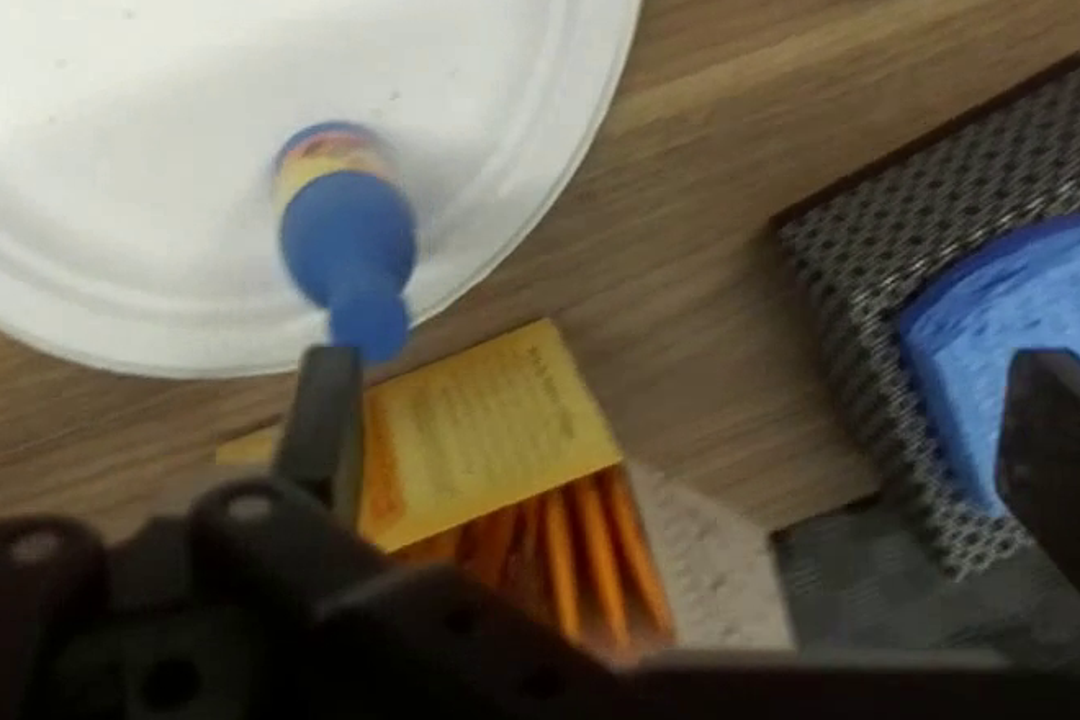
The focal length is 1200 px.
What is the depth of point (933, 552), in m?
0.359
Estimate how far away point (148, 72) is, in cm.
32.4
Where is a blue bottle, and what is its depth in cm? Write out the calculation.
Position in the image: (349, 226)
Opposite edges: (282, 250), (414, 236)
Size in pixels = √((414 − 282)² + (250 − 236)²) = 133 px
True size ≈ 3.1 cm
Depth = focal length × true size / size in pixels = 1200 × 3.1 / 133 = 28.0 cm
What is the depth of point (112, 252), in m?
0.334
